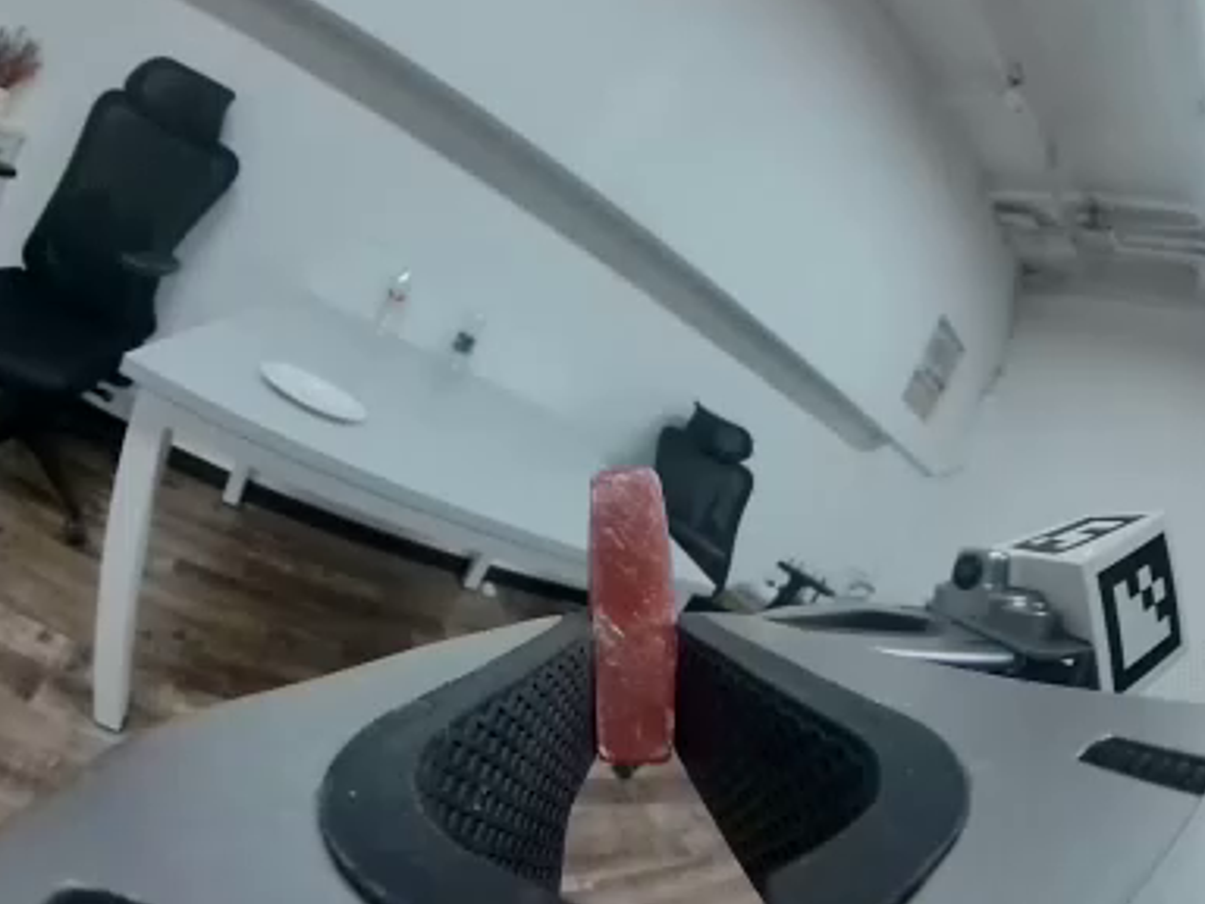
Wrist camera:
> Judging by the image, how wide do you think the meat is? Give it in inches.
0.8
